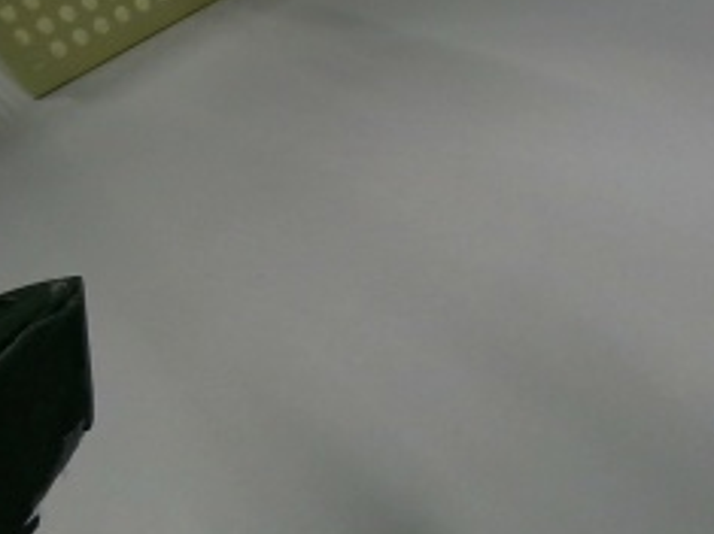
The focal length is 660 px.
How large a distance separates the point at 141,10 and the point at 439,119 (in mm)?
228

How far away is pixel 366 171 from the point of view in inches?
10.79

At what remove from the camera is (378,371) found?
0.21 metres

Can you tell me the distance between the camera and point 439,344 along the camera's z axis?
207 millimetres

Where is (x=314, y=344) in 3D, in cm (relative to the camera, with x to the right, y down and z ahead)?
(-1.4, 2.5, 21.9)

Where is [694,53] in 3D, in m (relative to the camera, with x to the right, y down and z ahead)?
(0.139, -0.089, 0.273)

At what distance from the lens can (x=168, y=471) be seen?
199 millimetres

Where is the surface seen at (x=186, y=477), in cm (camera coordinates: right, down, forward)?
(-5.1, 6.3, 19.6)

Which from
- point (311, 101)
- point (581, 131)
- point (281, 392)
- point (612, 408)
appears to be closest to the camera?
point (612, 408)

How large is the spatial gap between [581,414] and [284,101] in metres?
0.21

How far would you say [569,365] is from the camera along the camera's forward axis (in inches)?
7.49

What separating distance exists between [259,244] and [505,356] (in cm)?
10.8

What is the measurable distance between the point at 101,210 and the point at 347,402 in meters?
0.17

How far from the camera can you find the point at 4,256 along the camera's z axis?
294mm

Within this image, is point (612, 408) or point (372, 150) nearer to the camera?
point (612, 408)

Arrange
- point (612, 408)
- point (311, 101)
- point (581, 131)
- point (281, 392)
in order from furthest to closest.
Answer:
point (311, 101), point (581, 131), point (281, 392), point (612, 408)

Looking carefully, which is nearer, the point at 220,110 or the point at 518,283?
the point at 518,283

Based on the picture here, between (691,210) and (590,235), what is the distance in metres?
0.03

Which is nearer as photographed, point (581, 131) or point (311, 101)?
point (581, 131)

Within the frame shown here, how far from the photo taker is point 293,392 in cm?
20.8

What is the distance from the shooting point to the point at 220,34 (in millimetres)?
396

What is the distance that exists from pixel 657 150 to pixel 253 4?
0.906 ft

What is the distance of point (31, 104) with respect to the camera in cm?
39.3
